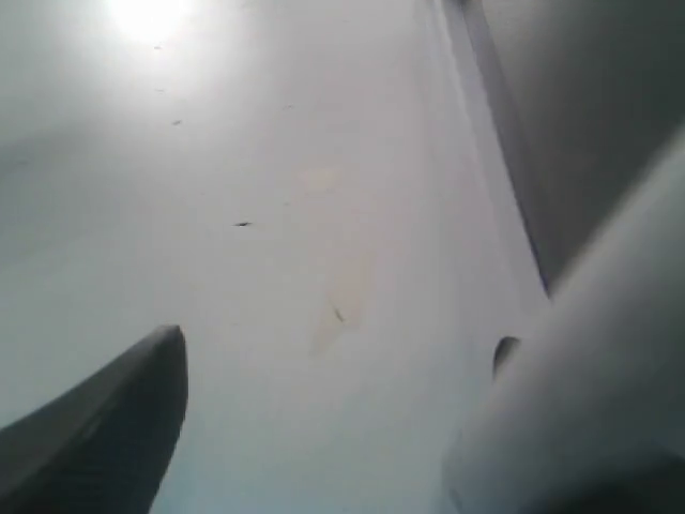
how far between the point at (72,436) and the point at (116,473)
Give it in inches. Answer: I get 0.6 inches.
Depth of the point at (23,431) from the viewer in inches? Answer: It's about 2.9 inches away.
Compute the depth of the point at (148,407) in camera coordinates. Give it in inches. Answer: Somewhere near 3.8 inches.
